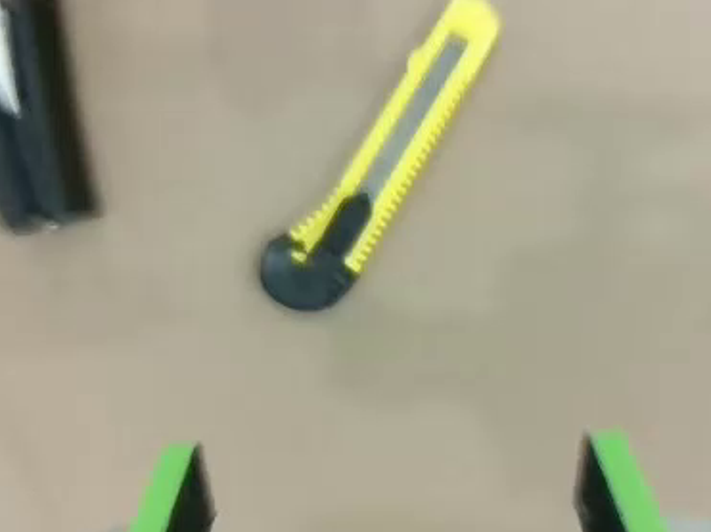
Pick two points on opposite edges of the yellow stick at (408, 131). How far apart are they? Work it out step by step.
Actual size ≈ 14.7 cm
Edge pixels: (280, 303), (497, 14)
Size in pixels = √((497 - 280)² + (303 - 14)²) = 361 px
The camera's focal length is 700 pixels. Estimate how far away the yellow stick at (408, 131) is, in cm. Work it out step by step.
Depth = focal length × actual size / size in pixels = 700 × 14.7 / 361 = 28.5 cm
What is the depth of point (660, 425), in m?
0.294
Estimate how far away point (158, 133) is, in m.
0.281
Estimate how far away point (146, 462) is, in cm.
29.5
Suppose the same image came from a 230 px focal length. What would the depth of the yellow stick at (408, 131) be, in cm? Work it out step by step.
Depth = focal length × actual size / size in pixels = 230 × 14.7 / 361 = 9.4 cm
